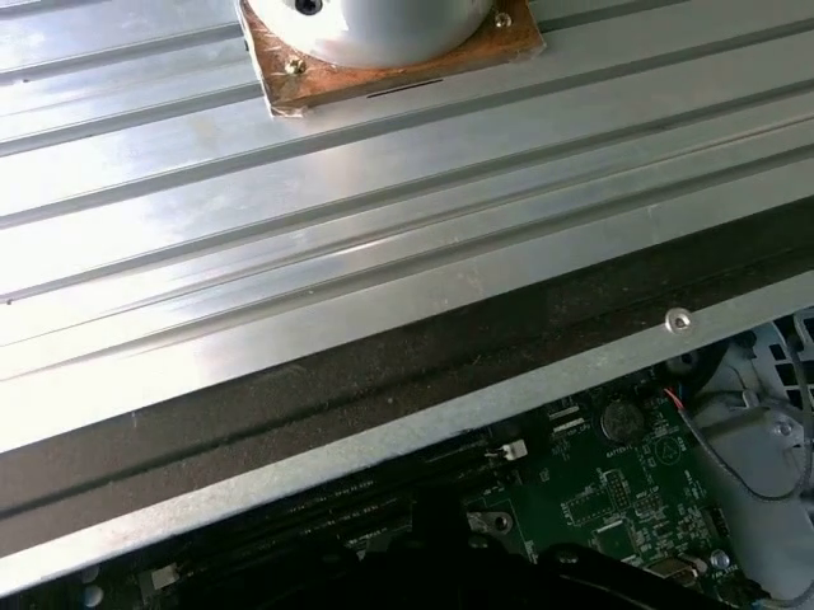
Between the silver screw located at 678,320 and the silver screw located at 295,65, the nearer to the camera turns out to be the silver screw located at 678,320.
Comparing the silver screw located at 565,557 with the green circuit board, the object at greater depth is the green circuit board.
